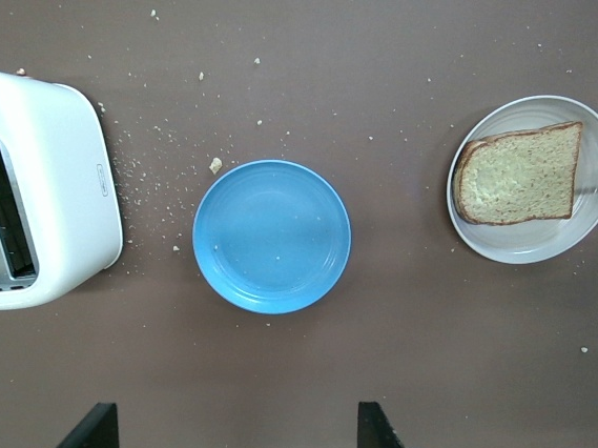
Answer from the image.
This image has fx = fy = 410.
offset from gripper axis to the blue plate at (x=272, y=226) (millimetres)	right by 19, then up by 69
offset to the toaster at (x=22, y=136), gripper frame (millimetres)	left by 204, then up by 151, then forward by 205
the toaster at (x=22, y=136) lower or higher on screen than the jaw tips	higher
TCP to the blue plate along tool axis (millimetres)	368
